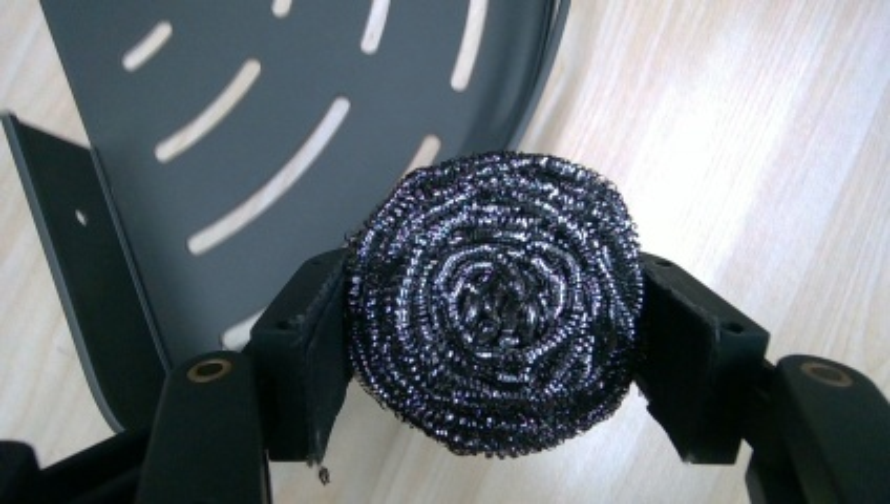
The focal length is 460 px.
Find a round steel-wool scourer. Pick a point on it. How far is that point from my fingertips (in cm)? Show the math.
Where the fingertips would meet: pixel (484, 282), depth ≈ 11.4 cm
Round steel-wool scourer: pixel (496, 278), depth ≈ 7.5 cm
Forward = object depth - fingertip depth = 7.5 - 11.4 = -3.9 cm
Right of the fingertips ≈ -0.1 cm
Down from the fingertips ≈ -0.3 cm
Straight-line distance = √(forward² + right² + down²) = √((-3.9)² + (-0.1)² + (-0.3)²) = 3.9 cm
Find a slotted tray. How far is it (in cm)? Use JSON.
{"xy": [183, 215], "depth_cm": 18.2}
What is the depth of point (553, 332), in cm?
7.6
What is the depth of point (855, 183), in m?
0.184
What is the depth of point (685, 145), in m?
0.185
